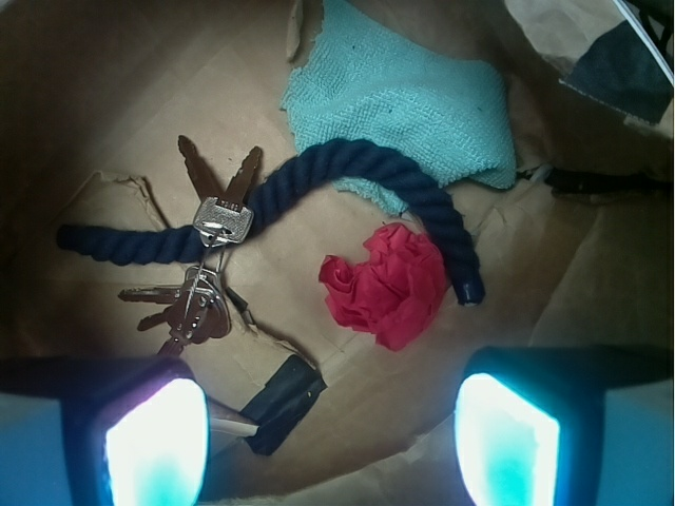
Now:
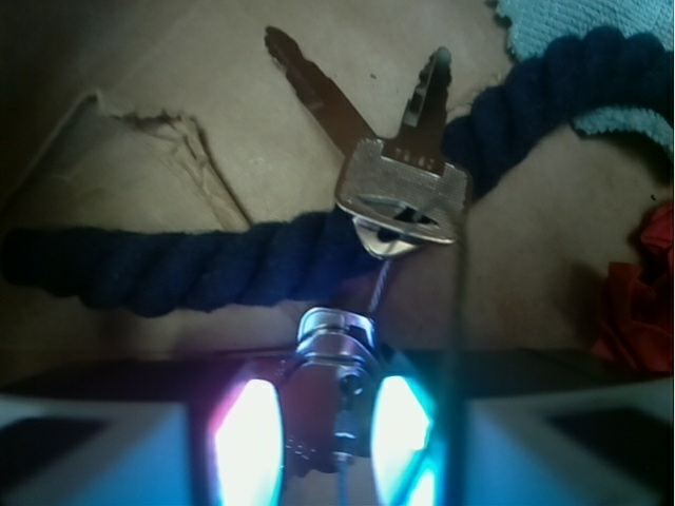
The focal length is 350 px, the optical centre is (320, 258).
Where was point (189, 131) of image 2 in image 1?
[142, 184]
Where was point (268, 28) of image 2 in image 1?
[180, 136]
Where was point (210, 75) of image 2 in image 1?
[153, 157]
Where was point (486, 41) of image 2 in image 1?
[286, 142]
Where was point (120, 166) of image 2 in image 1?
[111, 198]
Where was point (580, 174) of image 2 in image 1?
[337, 210]
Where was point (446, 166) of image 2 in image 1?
[243, 208]
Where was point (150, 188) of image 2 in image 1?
[124, 209]
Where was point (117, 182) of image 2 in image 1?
[110, 205]
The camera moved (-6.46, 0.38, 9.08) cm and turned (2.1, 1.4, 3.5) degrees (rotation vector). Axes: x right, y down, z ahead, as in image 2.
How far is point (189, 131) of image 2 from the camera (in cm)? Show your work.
Match in image 1: (142, 184)
Lens distortion: small
Without the rotation = (142, 184) rotated by (-2.1, -1.4, -3.5) degrees = (128, 208)
Disparity in y = 208 − 131 = 77 px
Pixels from centre = 208 − 258 = -50 px
Depth = (focal length × move down − pixels from centre × move ahead) / disparity = (350 × 0.38 − (-50) × 9.08) / 77 = (133 − (-454)) / 77 = 587 / 77 = 7.6 cm
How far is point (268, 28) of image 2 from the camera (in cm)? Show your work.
Match in image 1: (180, 136)
Lens distortion: too large to triangulate
Depth ≈ 7.8 cm
